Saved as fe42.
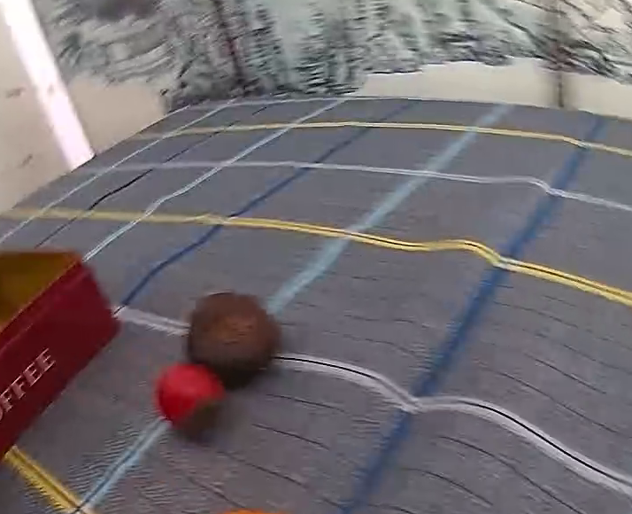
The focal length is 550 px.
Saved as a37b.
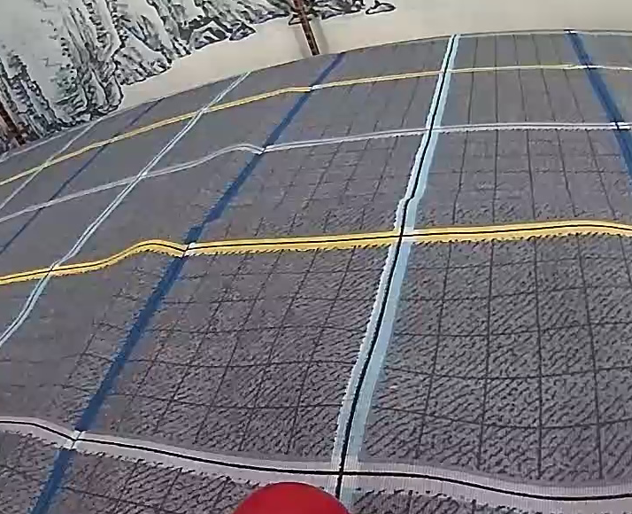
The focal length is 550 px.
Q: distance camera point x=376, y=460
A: Point x=376, y=460 appears at a camera distance of 13.7 centimetres.
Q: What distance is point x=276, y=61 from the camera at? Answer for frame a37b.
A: The z-distance from the camera to point x=276, y=61 is 65.6 centimetres.
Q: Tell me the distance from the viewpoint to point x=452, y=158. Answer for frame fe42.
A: Point x=452, y=158 has a depth from the camera of 42.2 centimetres.
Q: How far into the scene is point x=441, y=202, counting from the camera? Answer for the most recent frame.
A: The distance between the camera and point x=441, y=202 comes out to 23.2 centimetres.
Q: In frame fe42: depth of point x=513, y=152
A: The depth of point x=513, y=152 is 41.6 centimetres.
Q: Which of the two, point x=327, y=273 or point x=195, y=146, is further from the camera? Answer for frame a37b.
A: Ranking point x=327, y=273 and point x=195, y=146 by depth, the farther comes out as point x=195, y=146.
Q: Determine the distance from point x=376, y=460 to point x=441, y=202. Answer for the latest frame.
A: Measured in 3D, the distance from point x=376, y=460 to point x=441, y=202 is 12.9 centimetres.
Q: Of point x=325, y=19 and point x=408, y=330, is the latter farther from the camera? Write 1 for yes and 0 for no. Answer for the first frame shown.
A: 0
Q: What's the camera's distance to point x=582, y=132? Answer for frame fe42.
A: The range from the camera to point x=582, y=132 is 44.5 centimetres.
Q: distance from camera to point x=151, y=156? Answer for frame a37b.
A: The range from the camera to point x=151, y=156 is 40.6 centimetres.
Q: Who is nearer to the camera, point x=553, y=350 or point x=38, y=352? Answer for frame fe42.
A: Of point x=553, y=350 and point x=38, y=352, the lower depth value goes to point x=553, y=350.
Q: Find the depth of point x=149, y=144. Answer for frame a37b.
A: The range from the camera to point x=149, y=144 is 43.6 centimetres.
